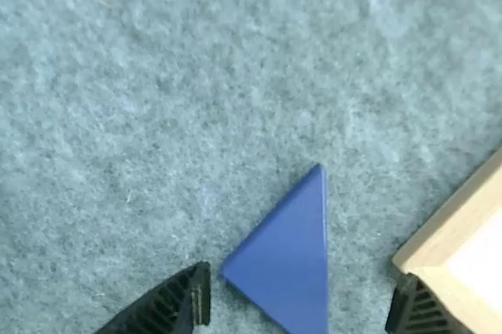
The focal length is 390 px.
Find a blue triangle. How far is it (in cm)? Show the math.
Position in the image: (290, 256)
Endpoints: (221, 265), (326, 264)
Apparent size = sqrt((326 - 221)^2 + (265 - 264)^2) = 105 px
Physical size: about 3.3 cm
Distance = focal length * physical size / apparent size = 390 * 3.3 / 105 = 12.3 cm
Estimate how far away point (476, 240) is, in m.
0.123
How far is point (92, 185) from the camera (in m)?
0.130
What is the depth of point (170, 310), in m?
0.103
